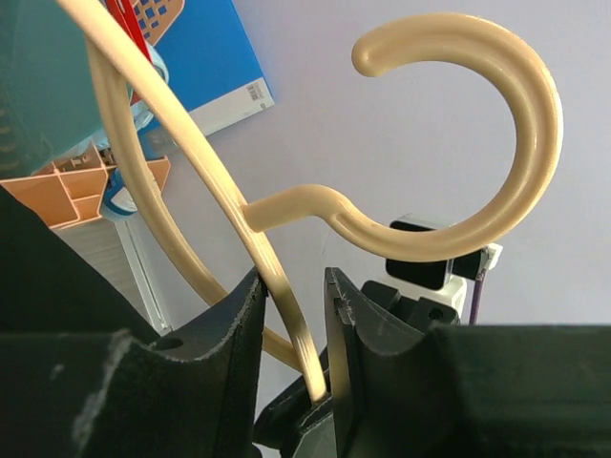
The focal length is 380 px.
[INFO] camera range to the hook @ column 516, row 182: 9cm
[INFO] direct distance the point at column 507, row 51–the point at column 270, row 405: 13cm
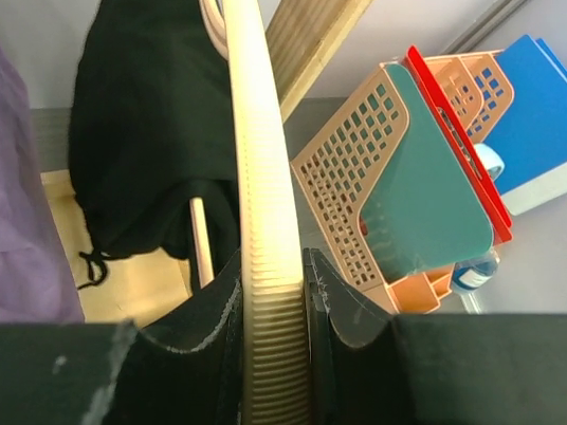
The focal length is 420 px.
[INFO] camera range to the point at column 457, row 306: 78cm
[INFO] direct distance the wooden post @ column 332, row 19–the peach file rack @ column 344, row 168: 42cm
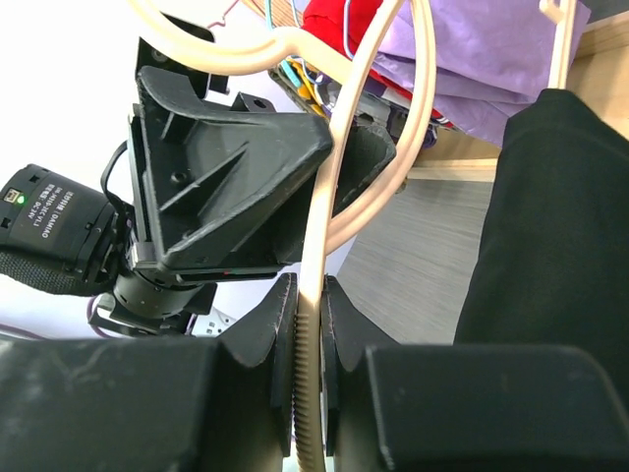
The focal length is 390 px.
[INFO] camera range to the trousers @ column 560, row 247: 15cm
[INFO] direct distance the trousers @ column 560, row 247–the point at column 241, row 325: 13cm
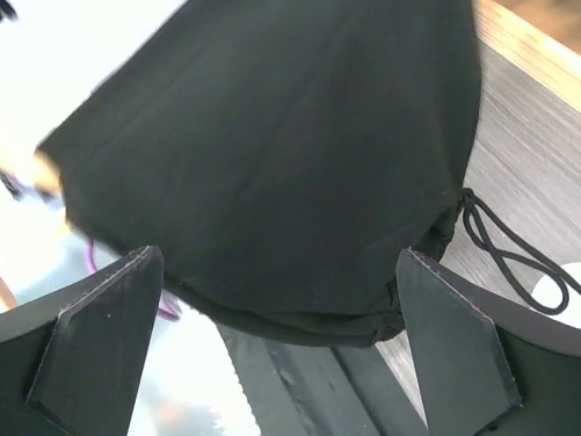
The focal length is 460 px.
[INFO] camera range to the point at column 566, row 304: 36cm
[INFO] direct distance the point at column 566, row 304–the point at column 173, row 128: 33cm
